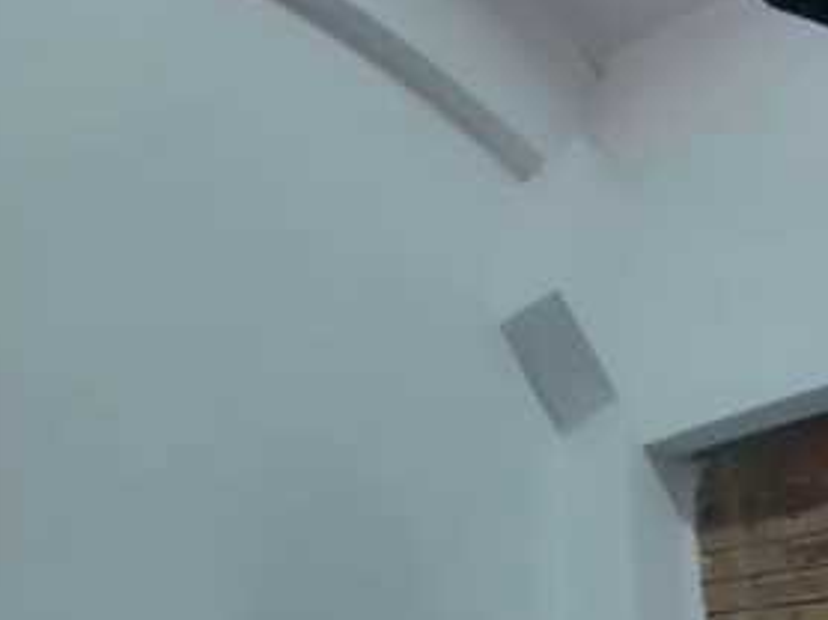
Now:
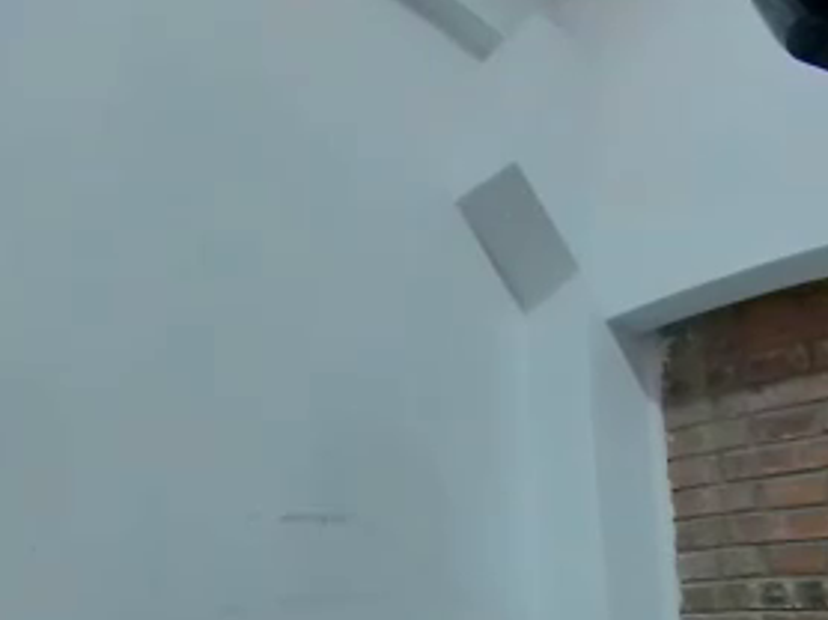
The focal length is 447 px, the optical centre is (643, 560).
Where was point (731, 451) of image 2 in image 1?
[766, 576]
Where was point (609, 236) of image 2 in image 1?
[645, 362]
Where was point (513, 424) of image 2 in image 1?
[549, 548]
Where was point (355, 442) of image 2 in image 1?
[392, 567]
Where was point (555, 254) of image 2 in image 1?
[594, 380]
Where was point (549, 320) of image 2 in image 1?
[586, 444]
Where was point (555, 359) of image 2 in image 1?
[592, 483]
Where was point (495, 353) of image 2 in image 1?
[533, 475]
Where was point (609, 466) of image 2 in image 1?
[645, 594]
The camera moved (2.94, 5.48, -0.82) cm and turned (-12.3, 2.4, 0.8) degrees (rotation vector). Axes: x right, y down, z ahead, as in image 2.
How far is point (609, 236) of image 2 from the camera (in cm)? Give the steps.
Same point in image 1: (645, 362)
Lens distortion: too large to triangulate
Depth: about 72.1 cm
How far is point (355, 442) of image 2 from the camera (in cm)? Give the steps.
Same point in image 1: (392, 567)
Lens distortion: too large to triangulate
Depth: about 51.8 cm
